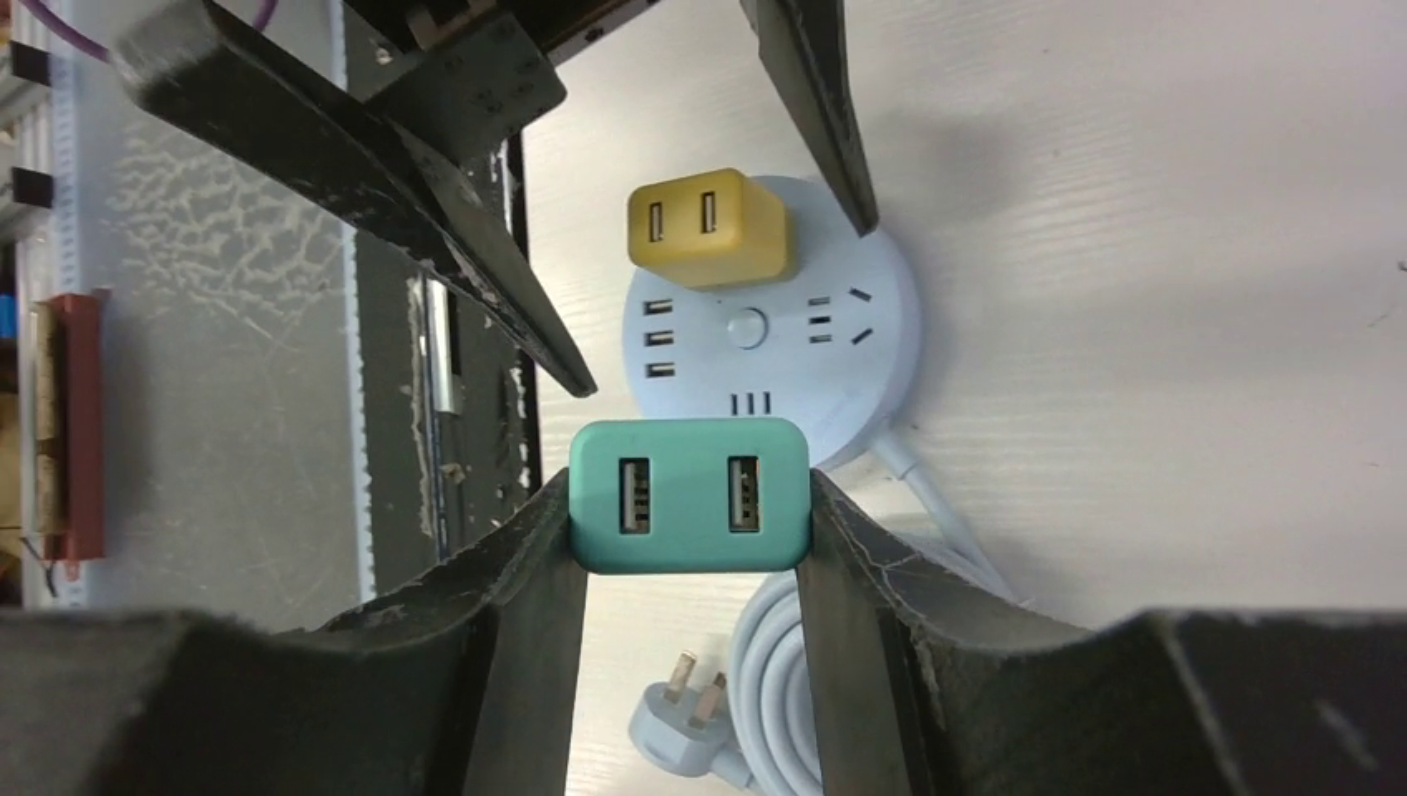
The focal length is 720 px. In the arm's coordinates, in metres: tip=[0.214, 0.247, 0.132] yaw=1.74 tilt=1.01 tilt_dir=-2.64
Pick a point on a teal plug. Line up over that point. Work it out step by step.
Teal plug: at (686, 488)
Going straight down, the gripper lands at: (857, 458)
Gap right in the picture ~ 0.014 m, ignoring height (the point only appears left of the landing spot because of the viewpoint)
Gap up in the picture ~ 0.002 m
Picture right, in the arm's axes = (cos(yaw), sin(yaw)) = (cos(1.74), sin(1.74)) = (-0.168, 0.986)
Picture up, in the arm's axes = (-sin(yaw), cos(yaw)) = (-0.986, -0.168)
Move = gap right * picture right + gap up * picture up = 0.014 * (-0.168, 0.986) + 0.002 * (-0.986, -0.168) = (-0.004, 0.013) m
Goal = tip + move = (0.214, 0.247) + (-0.004, 0.013) = (0.210, 0.260) m
Length of the move = sqrt((-0.004)**2 + 0.013**2) = 0.014 m
Lined up to begin with (within 0.02 m)? 0.014 < 0.02, so yes
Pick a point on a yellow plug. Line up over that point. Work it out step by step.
Yellow plug: at (710, 236)
Going straight down, the gripper lands at: (857, 458)
Gap right in the picture ~ -0.022 m
Gap up in the picture ~ 0.067 m
Picture right, in the arm's axes = (cos(yaw), sin(yaw)) = (cos(1.74), sin(1.74)) = (-0.168, 0.986)
Picture up, in the arm's axes = (-sin(yaw), cos(yaw)) = (-0.986, -0.168)
Move = gap right * picture right + gap up * picture up = -0.022 * (-0.168, 0.986) + 0.067 * (-0.986, -0.168) = (-0.062, -0.033) m
Goal = tip + move = (0.214, 0.247) + (-0.062, -0.033) = (0.152, 0.214) m
Length of the move = sqrt((-0.062)**2 + (-0.033)**2) = 0.070 m
Lined up to begin with (within 0.02 m)? 0.070 >= 0.02, so no
